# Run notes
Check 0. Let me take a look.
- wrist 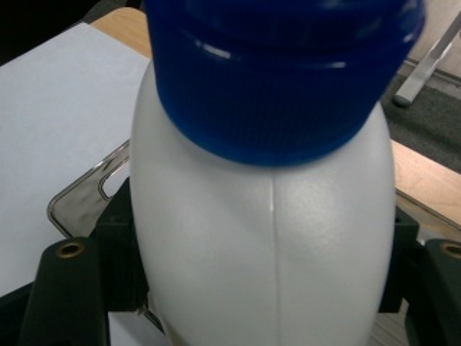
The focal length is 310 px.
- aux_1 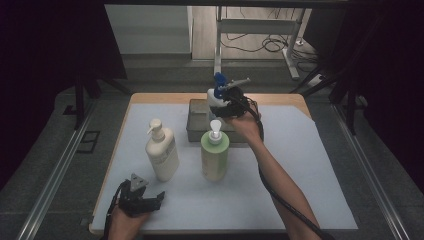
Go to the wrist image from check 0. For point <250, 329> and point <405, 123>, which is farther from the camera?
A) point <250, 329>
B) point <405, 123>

B)

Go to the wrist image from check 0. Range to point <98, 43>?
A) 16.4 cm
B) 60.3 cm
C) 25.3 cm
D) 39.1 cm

D)

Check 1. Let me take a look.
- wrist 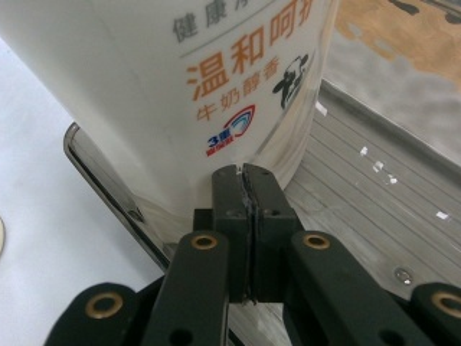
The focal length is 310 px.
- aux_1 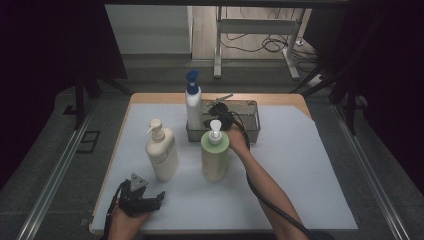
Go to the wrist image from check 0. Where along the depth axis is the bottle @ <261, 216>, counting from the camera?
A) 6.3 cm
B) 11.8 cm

A)

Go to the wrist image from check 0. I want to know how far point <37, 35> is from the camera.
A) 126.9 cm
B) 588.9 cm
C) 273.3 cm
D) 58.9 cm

A)

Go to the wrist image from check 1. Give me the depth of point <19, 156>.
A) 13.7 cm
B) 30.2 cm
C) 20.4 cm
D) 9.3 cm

C)

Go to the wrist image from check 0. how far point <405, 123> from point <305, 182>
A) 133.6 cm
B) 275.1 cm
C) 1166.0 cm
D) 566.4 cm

A)

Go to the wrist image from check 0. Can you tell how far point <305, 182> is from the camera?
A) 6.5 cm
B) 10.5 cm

A)

